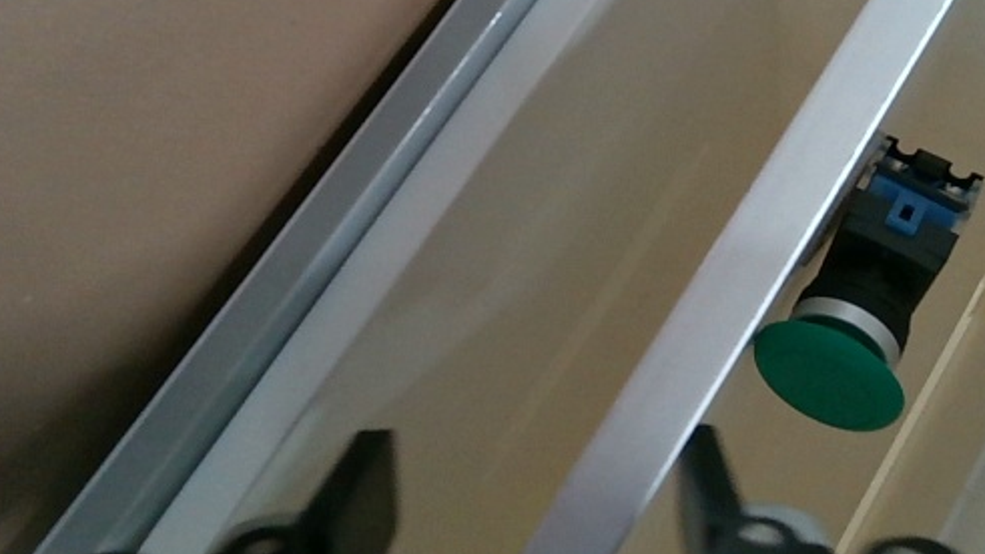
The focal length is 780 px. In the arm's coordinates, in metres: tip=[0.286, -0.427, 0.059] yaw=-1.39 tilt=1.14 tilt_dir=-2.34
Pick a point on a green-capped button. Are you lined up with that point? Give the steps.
Green-capped button: at (815, 364)
Spot straight below the gripper: (425, 373)
Offset right in the picture ≈ 0.074 m
Offset up in the picture ≈ -0.035 m
Picture right, in the arm's axes = (cos(yaw), sin(yaw)) = (cos(-1.39), sin(-1.39)) = (0.180, -0.984)
Picture up, in the arm's axes = (-sin(yaw), cos(yaw)) = (0.984, 0.180)
Move = offset right × picture right + offset up × picture up = 0.074 × (0.180, -0.984) + (-0.035) × (0.984, 0.180) = (-0.021, -0.079) m
New position = tip + move = (0.286, -0.427) + (-0.021, -0.079) = (0.265, -0.506) m
Length of the move = √((-0.021)² + (-0.079)²) = 0.082 m
Lined up (within 0.02 m)? 0.082 ≥ 0.02, so no
